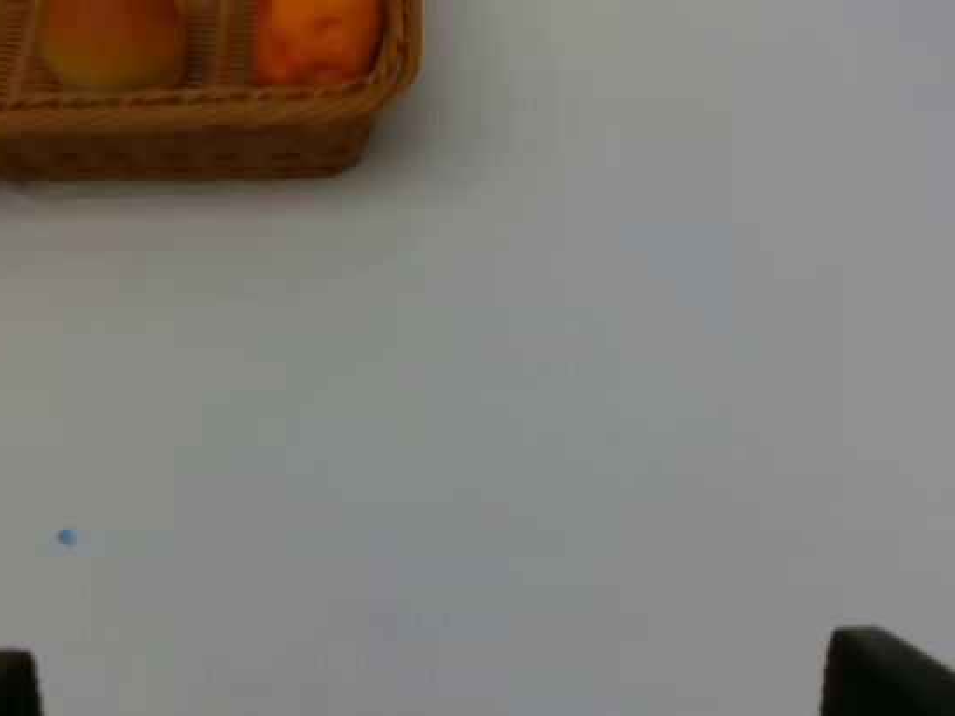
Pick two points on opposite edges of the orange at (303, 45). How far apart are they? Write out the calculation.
True span ≈ 5.4 cm
Edge pixels: (255, 45), (379, 45)
Apparent span = 379 - 255 = 124 px
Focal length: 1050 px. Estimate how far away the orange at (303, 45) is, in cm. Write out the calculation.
Distance = focal length · true span / apparent span = 1050 · 5.4 / 124 = 45.7 cm
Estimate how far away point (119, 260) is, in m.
0.474
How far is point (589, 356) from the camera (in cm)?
43.9
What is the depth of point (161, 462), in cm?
41.9
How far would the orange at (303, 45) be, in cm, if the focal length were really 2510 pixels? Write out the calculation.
Distance = focal length · true span / apparent span = 2510 · 5.4 / 124 = 109.3 cm
